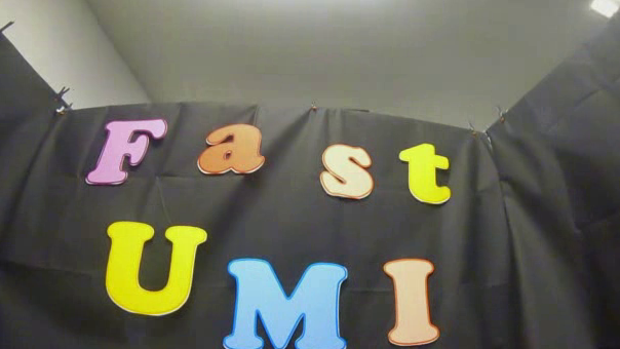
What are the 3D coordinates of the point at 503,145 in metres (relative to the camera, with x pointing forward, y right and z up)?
(1.262, 0.825, 0.192)

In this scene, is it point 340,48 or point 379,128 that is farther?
point 340,48

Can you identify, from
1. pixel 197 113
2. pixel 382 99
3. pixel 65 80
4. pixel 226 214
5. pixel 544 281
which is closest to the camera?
pixel 544 281

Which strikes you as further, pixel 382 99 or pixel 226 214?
pixel 382 99

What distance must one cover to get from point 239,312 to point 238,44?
2467mm

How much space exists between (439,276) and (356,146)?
64.1 cm

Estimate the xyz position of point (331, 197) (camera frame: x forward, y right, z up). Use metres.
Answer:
(1.124, 0.072, -0.088)

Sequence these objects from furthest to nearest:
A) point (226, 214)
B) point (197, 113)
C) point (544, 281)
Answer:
1. point (197, 113)
2. point (226, 214)
3. point (544, 281)

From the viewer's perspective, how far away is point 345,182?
1171 millimetres

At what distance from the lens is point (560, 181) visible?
2.858ft

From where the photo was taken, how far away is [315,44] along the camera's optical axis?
252.9 cm

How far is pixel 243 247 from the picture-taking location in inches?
38.55

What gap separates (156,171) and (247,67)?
202.5cm

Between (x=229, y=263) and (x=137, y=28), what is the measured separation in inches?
101.73

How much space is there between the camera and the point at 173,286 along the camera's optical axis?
34.11 inches

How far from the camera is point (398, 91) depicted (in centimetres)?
285.8

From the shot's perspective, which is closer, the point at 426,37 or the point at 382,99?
the point at 426,37

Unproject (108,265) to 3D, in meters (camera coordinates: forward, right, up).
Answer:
(0.856, -0.634, -0.281)

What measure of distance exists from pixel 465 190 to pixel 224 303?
0.973 m

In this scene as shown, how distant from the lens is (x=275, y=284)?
0.909 meters

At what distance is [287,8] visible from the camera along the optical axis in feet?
7.285

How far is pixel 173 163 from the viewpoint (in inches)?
44.02

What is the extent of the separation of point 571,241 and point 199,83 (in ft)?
10.272
